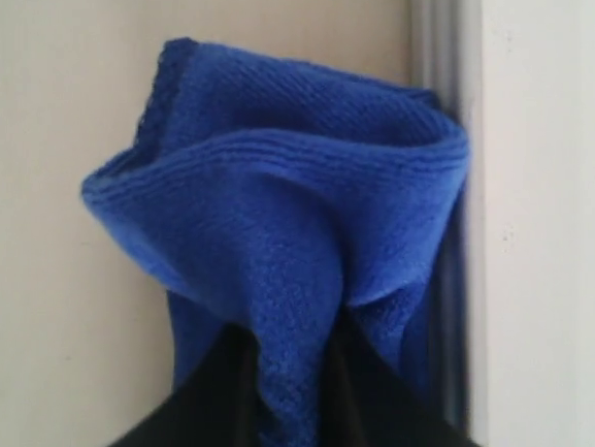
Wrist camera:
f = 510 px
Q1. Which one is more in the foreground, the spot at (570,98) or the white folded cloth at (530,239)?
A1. Can't see any white folded cloth

